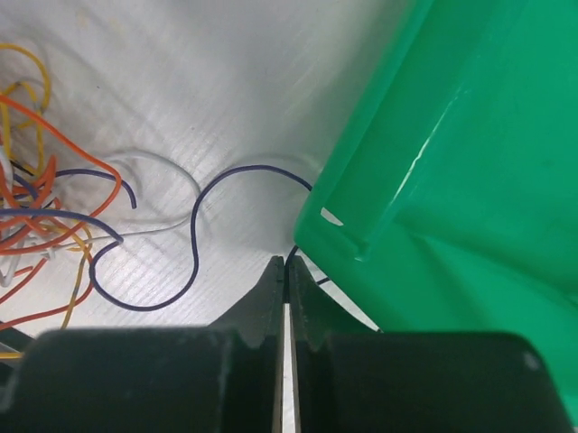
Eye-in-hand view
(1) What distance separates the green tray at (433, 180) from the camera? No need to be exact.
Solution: It's 6in away.
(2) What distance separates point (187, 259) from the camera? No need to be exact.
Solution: It's 6in away.
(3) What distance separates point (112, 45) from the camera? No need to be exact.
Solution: It's 5in away.
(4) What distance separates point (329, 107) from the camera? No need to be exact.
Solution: It's 5in away.
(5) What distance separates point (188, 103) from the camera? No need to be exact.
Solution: It's 5in away.
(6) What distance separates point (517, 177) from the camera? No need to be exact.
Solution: It's 6in away.
